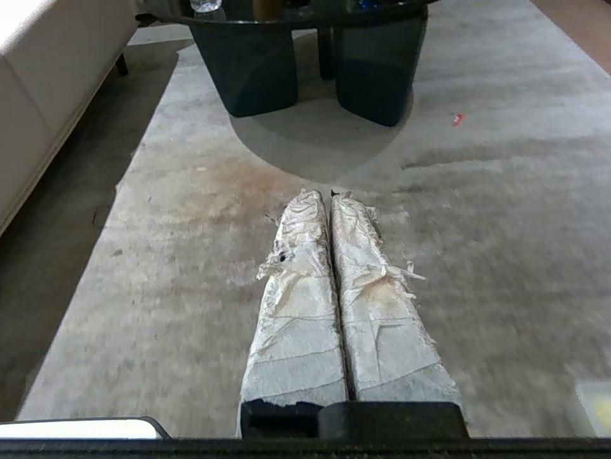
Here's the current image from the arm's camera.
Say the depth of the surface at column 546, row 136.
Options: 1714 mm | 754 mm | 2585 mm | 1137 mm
1137 mm
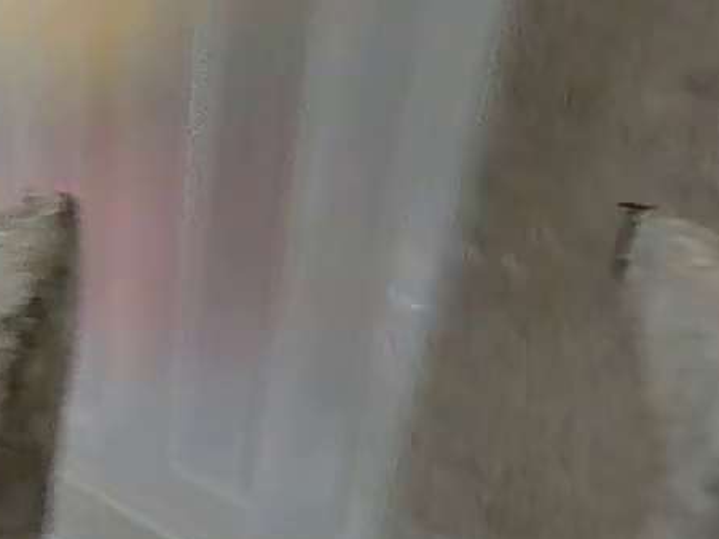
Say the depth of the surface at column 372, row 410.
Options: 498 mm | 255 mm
255 mm
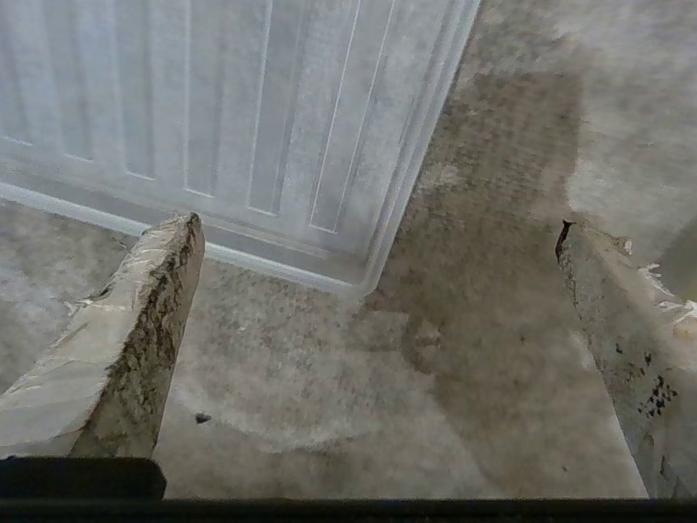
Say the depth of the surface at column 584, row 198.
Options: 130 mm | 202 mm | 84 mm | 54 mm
202 mm
